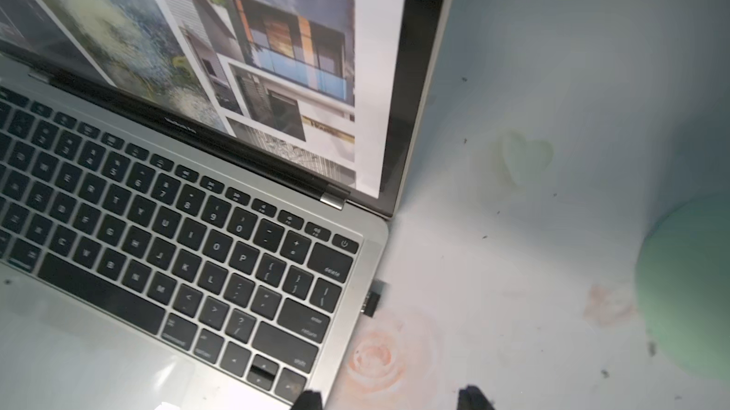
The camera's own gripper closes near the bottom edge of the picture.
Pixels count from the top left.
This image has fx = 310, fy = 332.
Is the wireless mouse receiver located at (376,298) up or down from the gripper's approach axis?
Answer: down
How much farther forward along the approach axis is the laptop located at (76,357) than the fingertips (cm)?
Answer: 8.2 cm
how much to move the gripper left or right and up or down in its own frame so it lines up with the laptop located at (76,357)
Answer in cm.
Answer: left by 20.2 cm, down by 7.8 cm
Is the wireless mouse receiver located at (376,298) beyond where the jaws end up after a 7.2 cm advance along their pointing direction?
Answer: yep
